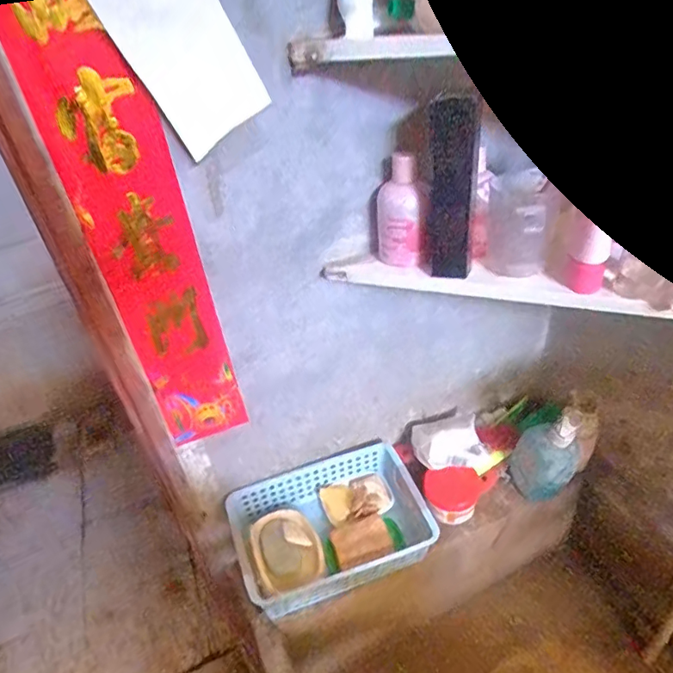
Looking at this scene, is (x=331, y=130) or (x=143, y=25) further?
(x=331, y=130)

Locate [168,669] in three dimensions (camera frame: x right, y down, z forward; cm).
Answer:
(-44.0, 87.2, 136.0)

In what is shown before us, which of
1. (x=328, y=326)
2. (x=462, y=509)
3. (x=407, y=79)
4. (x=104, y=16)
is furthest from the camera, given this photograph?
(x=462, y=509)

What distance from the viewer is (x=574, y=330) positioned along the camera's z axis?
82.1 cm

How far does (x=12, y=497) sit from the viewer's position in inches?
66.56

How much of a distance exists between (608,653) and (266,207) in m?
0.795

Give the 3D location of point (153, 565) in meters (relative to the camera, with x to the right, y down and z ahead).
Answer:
(-0.512, 0.642, 1.457)

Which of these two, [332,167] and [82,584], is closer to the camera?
[332,167]

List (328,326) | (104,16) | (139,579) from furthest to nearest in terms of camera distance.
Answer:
(139,579) → (328,326) → (104,16)

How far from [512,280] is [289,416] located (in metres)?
0.365

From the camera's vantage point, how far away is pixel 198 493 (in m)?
0.754

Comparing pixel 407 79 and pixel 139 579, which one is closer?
pixel 407 79

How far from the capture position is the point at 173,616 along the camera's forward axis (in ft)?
4.630

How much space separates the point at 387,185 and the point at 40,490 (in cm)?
166.2

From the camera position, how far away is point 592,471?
839 millimetres

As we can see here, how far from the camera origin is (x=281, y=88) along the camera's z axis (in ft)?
1.620

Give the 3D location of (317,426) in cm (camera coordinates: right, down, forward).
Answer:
(-2.9, 13.4, 77.8)

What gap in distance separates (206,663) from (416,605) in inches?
30.13

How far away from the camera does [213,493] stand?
766 mm

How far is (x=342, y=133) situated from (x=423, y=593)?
65.7 cm

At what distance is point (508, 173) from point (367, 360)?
12.00 inches

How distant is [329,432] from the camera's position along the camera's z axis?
0.792 m

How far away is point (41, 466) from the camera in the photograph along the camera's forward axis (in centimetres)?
185.1
